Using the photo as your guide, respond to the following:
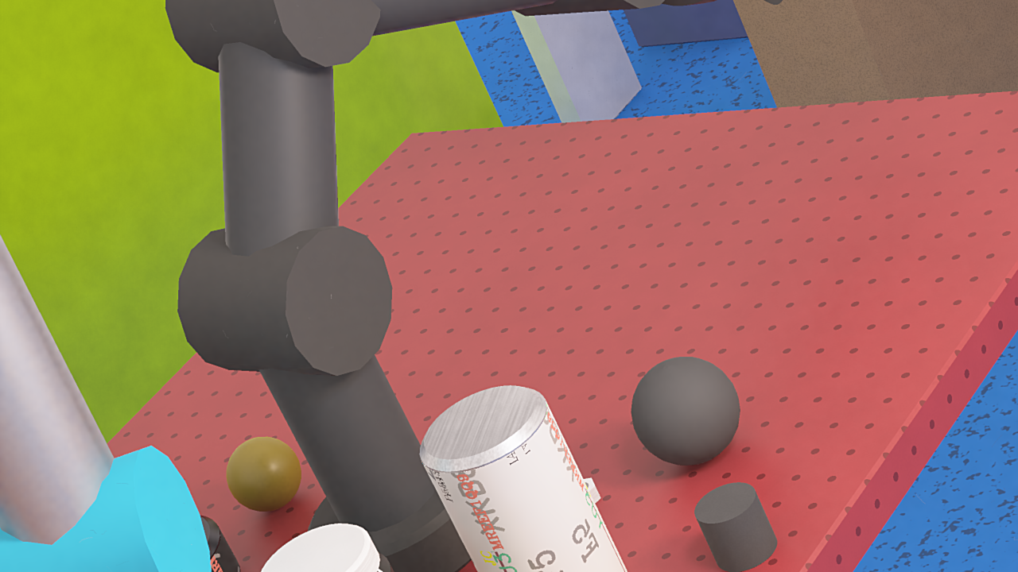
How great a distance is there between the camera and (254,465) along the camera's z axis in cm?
159.7

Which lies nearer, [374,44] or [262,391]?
[262,391]

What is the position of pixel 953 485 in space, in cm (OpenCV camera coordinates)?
(40.2, 18.0, 255.7)

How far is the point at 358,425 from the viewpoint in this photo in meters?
1.457

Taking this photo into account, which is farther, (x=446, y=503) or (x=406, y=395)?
(x=406, y=395)

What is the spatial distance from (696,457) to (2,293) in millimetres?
386

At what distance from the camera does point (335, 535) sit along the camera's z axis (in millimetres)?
1355

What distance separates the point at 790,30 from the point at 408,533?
140.3 cm

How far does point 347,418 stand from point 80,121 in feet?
5.306

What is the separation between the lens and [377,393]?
1.462 meters

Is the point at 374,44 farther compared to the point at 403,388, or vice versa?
the point at 374,44

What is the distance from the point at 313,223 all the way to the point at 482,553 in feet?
0.634

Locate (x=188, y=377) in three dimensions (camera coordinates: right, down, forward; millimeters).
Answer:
(-205, 59, 1815)

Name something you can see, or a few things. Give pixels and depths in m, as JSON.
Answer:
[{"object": "ball", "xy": [263, 473], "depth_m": 1.596}]

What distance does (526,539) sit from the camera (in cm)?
134.7

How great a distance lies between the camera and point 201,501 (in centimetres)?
166.6

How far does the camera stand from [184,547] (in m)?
1.329

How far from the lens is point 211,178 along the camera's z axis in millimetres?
3153
